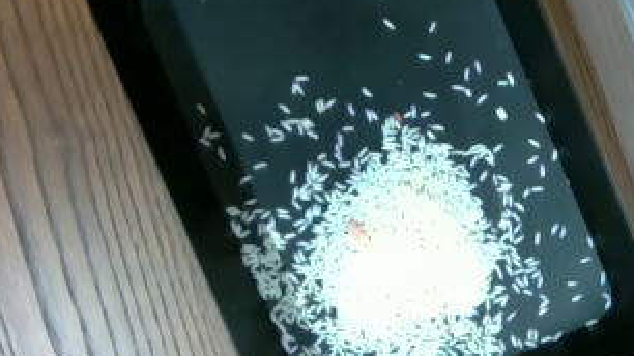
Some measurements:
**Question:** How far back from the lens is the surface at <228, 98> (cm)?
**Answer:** 34.7

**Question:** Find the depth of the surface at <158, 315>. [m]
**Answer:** 0.360

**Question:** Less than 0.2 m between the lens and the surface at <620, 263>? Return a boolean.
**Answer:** false

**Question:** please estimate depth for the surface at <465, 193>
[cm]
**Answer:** 33.5

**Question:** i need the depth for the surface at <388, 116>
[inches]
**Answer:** 13.3

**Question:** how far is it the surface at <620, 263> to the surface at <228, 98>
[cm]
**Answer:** 21.5

